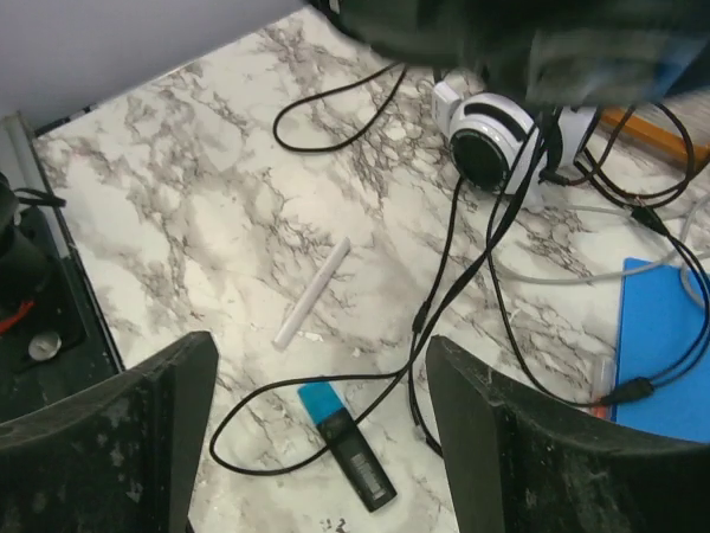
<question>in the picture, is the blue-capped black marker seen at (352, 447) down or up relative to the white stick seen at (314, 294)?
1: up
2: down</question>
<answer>2</answer>
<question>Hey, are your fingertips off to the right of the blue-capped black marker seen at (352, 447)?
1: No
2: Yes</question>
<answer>1</answer>
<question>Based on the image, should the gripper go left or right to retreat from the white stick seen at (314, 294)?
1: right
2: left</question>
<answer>1</answer>
